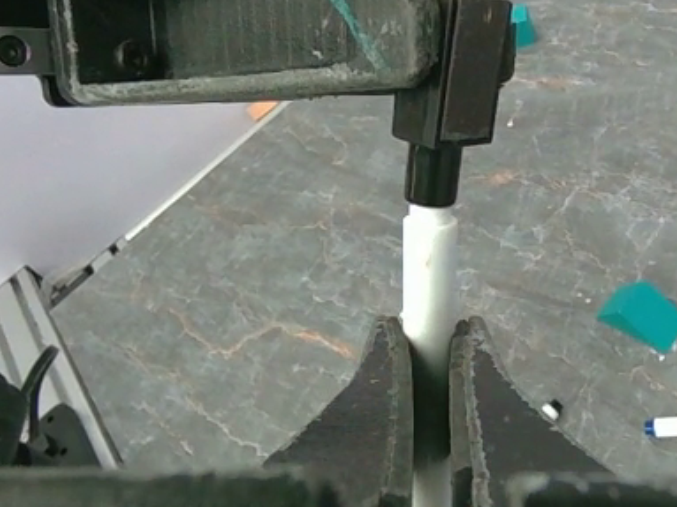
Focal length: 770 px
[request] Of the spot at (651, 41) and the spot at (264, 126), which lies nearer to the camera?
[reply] That's the spot at (651, 41).
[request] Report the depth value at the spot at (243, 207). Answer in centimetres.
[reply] It's roughly 67.7 cm from the lens.
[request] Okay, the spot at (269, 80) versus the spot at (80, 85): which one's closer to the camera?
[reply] Pretty sure it's the spot at (269, 80).
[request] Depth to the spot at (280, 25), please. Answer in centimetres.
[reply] Approximately 13.1 cm.
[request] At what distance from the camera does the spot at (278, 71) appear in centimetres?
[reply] About 13.0 cm.
